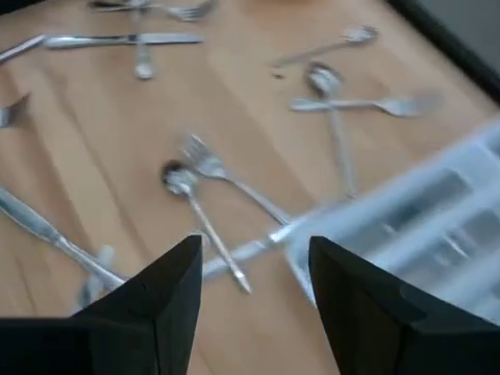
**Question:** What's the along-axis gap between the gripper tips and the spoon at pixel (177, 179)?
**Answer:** 0.262m more.

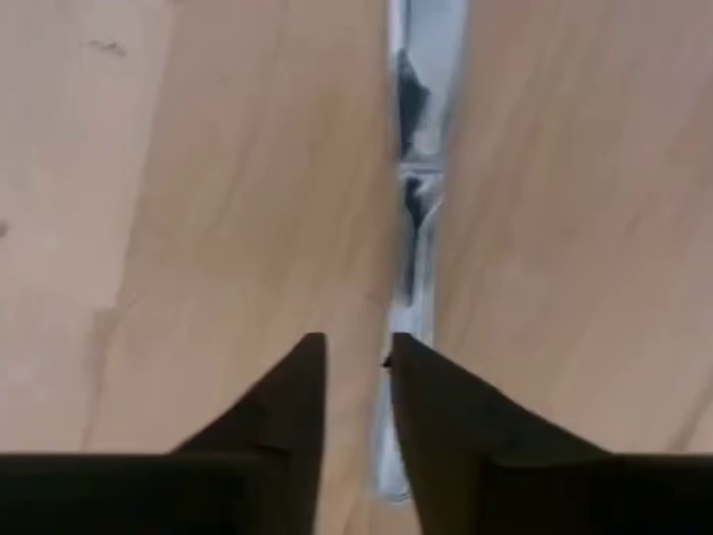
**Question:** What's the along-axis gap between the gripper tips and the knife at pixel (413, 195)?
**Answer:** 0.039m more.

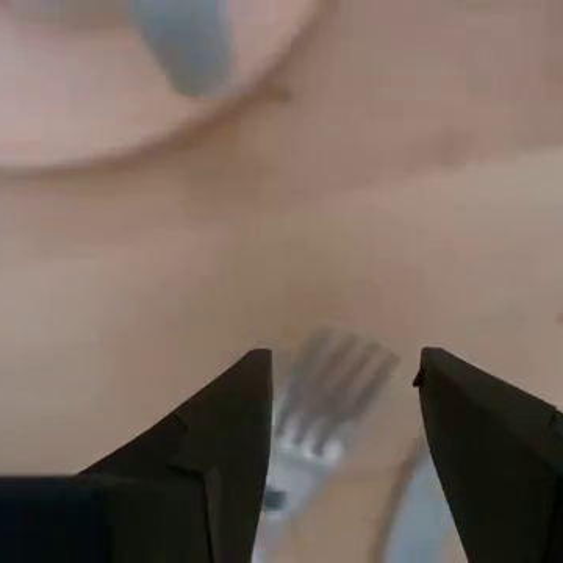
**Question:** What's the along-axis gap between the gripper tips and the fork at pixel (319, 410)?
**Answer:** 0.045m more.

